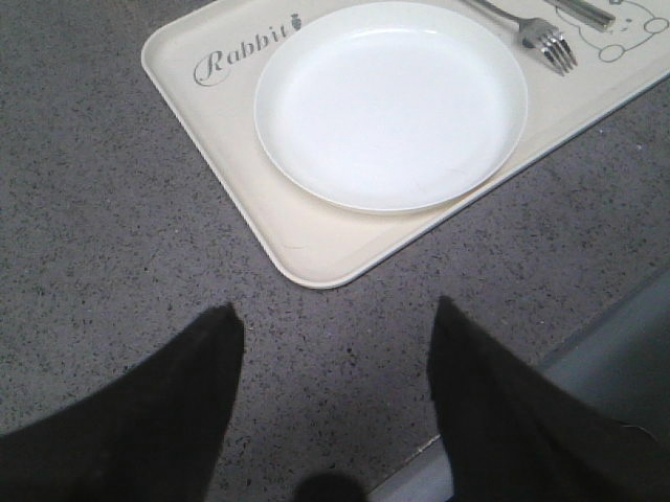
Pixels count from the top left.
- depth reading for the spot at pixel <411, 36> (meters): 0.394
- lens-to-spot at pixel <637, 198> distance (meters): 0.323
- farther one between the spot at pixel <648, 31> and the spot at pixel <573, 356>: spot at pixel <648, 31>
- which nearer the spot at pixel <87, 117> vs the spot at pixel <568, 388>: spot at pixel <568, 388>
- line length the spot at pixel <411, 36> to the spot at pixel <87, 117> (meters): 0.254
- range to the spot at pixel <56, 277> (meters): 0.327
